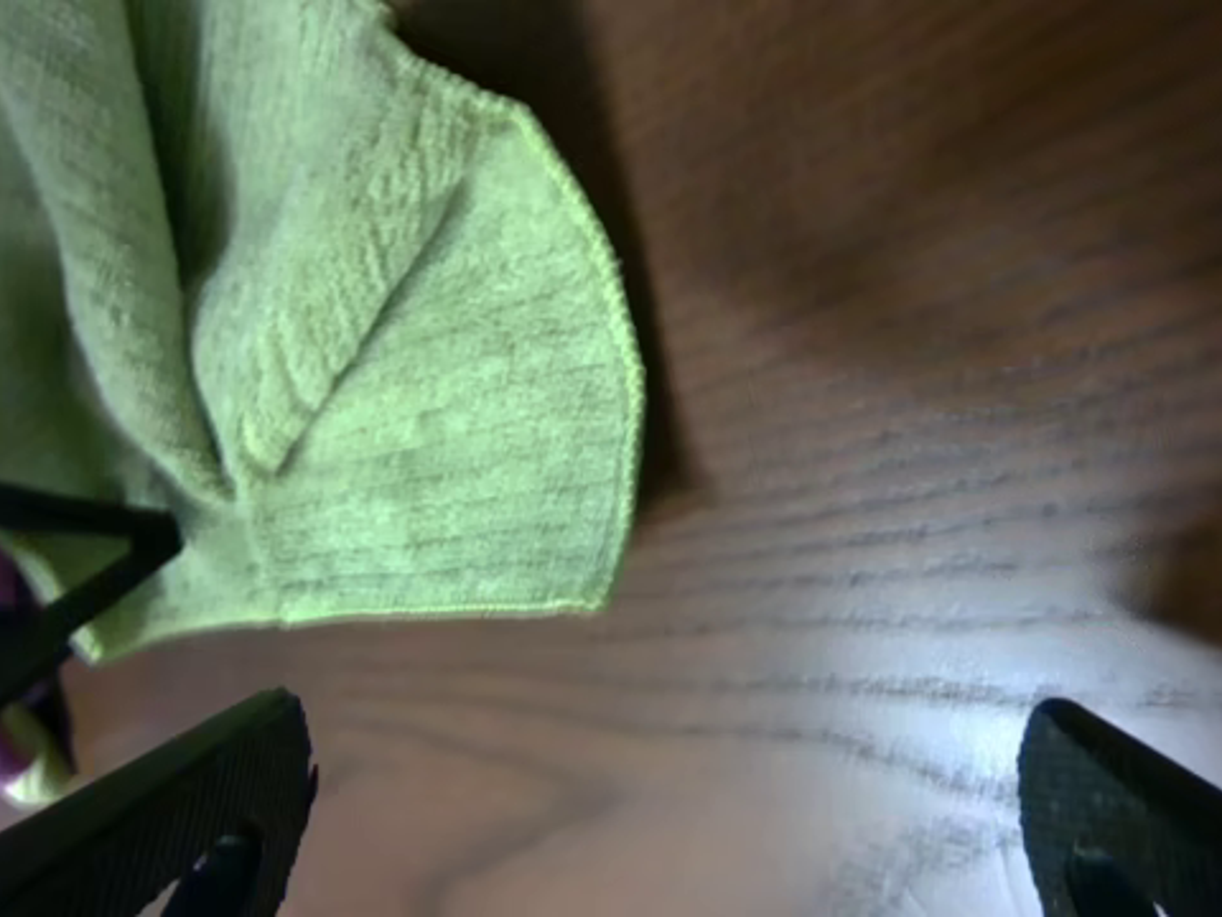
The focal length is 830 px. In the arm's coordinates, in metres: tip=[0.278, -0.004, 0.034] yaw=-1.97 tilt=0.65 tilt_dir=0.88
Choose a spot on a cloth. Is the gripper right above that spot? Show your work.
Cloth: at (276, 319)
Where the gripper would land: (836, 610)
Gap right in the picture ≈ -0.127 m
Gap up in the picture ≈ 0.041 m
Picture right, in the arm's axes = (cos(yaw), sin(yaw)) = (cos(-1.97), sin(-1.97)) = (-0.389, -0.921)
Picture up, in the arm's axes = (-sin(yaw), cos(yaw)) = (0.921, -0.389)
Move = gap right × picture right + gap up × picture up = -0.127 × (-0.389, -0.921) + 0.041 × (0.921, -0.389) = (0.087, 0.101) m
Target = tip + move = (0.278, -0.004) + (0.087, 0.101) = (0.365, 0.097) m
Length of the move = √(0.087² + 0.101²) = 0.133 m
Lined up (within 0.02 m)? 0.133 ≥ 0.02, so no
